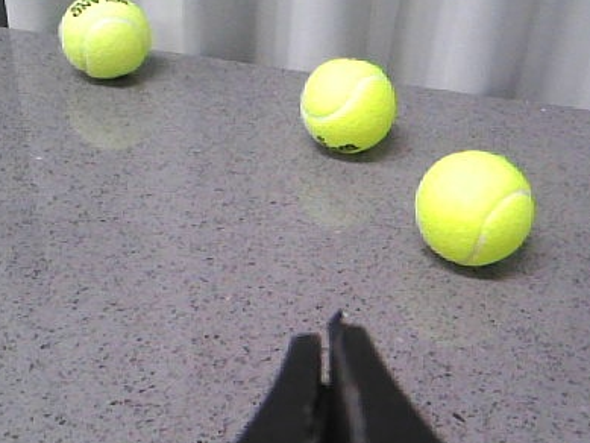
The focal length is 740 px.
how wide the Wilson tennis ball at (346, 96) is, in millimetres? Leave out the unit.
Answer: 66
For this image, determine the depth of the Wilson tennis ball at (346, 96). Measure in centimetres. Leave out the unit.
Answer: 50.4
